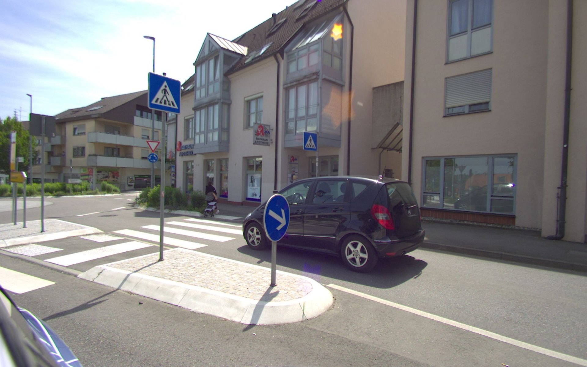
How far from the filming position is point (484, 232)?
8161mm

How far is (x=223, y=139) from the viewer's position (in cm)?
1822

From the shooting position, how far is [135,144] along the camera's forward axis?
134ft

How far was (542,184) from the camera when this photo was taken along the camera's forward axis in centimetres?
884

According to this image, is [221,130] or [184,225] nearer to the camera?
[184,225]

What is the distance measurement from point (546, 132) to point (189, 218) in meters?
12.7

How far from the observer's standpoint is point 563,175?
7.19 meters

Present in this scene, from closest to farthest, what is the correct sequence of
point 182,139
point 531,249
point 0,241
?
point 531,249
point 0,241
point 182,139

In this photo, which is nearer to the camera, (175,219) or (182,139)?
(175,219)

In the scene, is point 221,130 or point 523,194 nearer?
point 523,194

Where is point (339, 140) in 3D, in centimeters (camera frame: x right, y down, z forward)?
(234, -190, 1416)

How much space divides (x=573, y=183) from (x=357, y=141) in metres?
8.69

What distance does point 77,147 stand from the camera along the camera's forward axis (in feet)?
131

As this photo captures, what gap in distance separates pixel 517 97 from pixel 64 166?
49.0m

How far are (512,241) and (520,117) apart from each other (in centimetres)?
446

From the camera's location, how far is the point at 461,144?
34.2 feet

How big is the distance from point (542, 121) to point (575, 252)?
4.73m

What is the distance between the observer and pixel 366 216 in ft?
15.6

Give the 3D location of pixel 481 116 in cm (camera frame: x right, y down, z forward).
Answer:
(632, -210, 1003)

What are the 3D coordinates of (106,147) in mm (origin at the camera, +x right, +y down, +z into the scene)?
(-23528, -4403, 39390)

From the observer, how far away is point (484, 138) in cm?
992

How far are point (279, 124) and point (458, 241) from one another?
32.9 feet

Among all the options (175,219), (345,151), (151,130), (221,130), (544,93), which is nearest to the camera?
(544,93)
